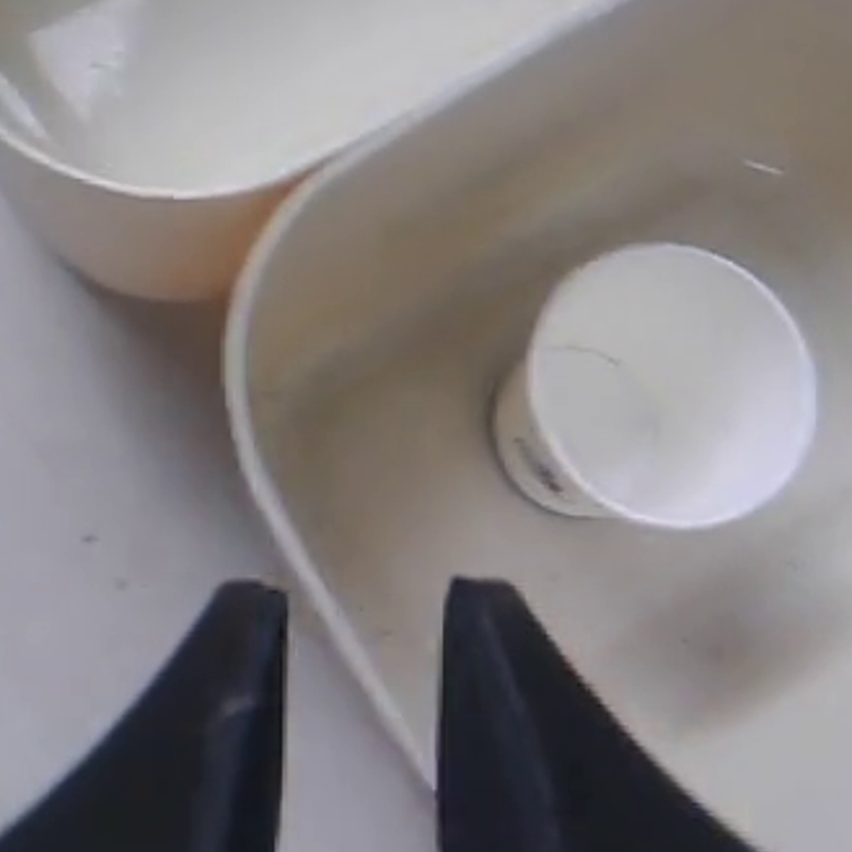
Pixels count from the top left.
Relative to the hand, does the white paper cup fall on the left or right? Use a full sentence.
The white paper cup is positioned to the gripper's right.
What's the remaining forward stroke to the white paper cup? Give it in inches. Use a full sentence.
Along the gripper's pointing direction, the white paper cup lies ahead of the fingertips by 8.2 inches.
